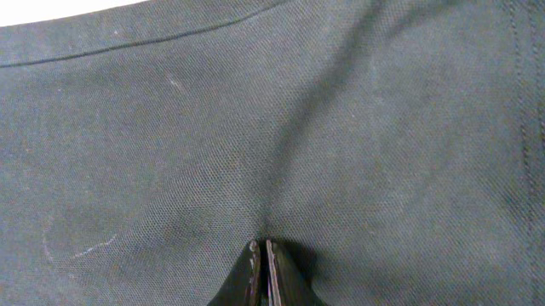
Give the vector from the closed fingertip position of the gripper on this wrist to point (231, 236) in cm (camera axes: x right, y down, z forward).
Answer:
(-1.4, -0.4, 0.5)

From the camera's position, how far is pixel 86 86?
11.8cm

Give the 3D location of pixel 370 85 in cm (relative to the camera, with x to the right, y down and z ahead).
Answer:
(3.5, -2.3, 9.5)

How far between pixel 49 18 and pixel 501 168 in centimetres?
18.8

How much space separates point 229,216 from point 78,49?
99 mm

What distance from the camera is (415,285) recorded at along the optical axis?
89mm

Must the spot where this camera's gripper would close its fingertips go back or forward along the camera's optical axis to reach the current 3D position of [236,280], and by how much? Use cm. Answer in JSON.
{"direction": "back", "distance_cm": 3.0}

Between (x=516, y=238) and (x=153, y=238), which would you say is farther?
(x=153, y=238)

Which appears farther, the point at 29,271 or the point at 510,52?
the point at 29,271

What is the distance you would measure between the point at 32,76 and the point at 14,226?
68 millimetres

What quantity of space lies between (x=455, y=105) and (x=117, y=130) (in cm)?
12.6

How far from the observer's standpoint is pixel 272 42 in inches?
4.07

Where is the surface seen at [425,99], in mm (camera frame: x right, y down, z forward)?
(52, -17, 92)

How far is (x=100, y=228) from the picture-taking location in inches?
4.38

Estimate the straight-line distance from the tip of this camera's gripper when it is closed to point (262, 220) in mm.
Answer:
11

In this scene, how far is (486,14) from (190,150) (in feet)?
0.370

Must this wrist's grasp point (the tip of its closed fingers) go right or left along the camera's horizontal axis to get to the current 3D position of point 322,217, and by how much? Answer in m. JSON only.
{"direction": "right", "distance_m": 0.018}

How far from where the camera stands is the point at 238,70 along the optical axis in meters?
0.105

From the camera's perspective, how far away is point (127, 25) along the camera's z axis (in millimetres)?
116

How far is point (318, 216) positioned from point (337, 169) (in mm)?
17

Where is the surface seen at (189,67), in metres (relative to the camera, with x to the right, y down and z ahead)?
(-0.032, -0.034, 0.109)

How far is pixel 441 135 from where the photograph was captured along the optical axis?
0.090 m

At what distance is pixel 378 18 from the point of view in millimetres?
97

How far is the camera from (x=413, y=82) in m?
0.093

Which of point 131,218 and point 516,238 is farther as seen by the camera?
point 131,218
